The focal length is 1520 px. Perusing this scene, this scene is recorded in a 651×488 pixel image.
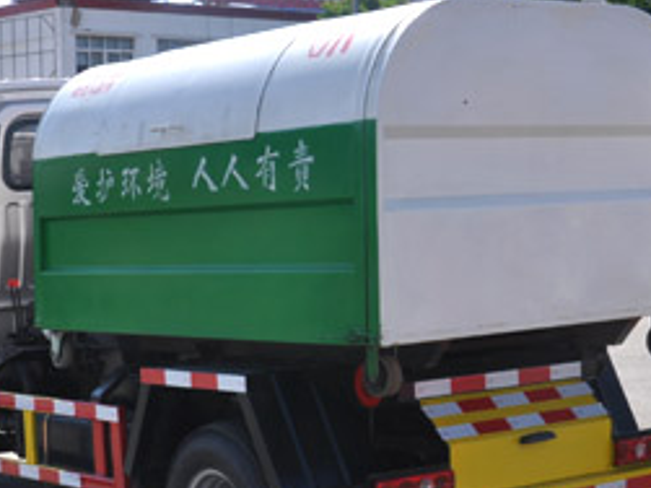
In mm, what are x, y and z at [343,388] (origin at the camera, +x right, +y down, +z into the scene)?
(71, 563, 5947)

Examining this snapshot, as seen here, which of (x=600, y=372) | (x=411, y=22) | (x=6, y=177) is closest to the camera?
(x=411, y=22)

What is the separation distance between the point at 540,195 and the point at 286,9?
217ft

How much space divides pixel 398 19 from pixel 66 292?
2.33 metres

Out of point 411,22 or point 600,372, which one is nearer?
point 411,22

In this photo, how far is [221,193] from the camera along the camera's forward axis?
5.98 metres

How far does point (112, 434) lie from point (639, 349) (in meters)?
8.80

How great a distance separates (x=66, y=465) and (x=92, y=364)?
662mm

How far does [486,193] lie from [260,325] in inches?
38.8

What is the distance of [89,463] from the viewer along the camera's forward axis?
6.68m

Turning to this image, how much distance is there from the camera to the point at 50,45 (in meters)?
64.7

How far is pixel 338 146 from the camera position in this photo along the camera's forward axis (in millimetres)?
5418

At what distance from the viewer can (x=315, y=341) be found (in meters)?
5.52

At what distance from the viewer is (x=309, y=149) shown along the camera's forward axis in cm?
553

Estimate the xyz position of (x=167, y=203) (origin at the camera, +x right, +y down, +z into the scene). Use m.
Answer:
(-0.65, -0.17, 6.27)

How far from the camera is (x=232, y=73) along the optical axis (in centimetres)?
604

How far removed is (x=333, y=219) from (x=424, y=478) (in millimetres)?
1015

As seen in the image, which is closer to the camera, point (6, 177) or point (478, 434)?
point (478, 434)

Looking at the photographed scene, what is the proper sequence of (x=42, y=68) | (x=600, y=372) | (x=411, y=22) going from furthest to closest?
(x=42, y=68)
(x=600, y=372)
(x=411, y=22)

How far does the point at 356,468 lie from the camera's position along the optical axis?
226 inches

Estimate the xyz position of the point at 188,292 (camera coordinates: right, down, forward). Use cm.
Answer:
(-56, 20, 619)

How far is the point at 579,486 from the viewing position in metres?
6.08
